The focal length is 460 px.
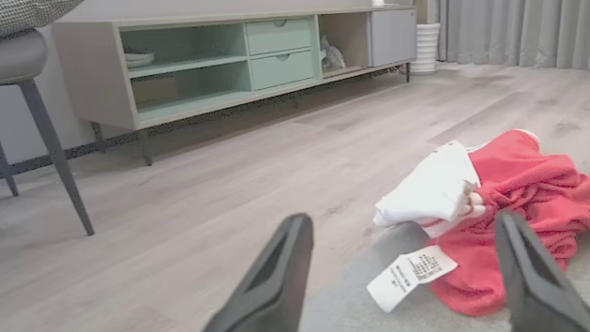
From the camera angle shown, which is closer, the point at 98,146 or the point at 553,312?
the point at 553,312

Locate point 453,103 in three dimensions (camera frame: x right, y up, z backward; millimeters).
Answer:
(866, 350, -2434)

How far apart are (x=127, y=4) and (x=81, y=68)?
38.3 centimetres

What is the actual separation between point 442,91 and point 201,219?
1.93m

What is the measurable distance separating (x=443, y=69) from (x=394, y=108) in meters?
1.34

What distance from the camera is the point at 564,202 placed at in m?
0.30

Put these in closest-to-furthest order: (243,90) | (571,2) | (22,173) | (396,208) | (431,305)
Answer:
1. (431,305)
2. (396,208)
3. (22,173)
4. (243,90)
5. (571,2)

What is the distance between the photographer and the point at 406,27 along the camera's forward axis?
2.95 meters

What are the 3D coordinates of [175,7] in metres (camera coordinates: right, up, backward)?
(-0.511, 0.704, -2.230)

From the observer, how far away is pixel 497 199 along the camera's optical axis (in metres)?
0.31

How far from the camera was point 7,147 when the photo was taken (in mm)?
1887

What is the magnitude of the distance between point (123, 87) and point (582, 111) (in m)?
2.06

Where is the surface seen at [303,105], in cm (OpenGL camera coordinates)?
(5.5, 33.4, -261.3)

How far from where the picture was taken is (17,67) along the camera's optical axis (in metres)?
1.18

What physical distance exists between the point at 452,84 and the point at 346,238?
2.12 metres

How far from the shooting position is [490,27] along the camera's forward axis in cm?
363.7

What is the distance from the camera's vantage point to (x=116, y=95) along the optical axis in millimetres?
1783

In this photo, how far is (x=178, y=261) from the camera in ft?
3.86

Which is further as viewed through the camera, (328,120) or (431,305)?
(328,120)

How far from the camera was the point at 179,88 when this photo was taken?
2249mm

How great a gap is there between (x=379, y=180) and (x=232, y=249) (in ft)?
1.83

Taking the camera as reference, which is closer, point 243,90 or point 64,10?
point 64,10

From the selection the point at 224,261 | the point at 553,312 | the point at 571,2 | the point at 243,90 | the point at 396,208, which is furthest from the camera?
the point at 571,2
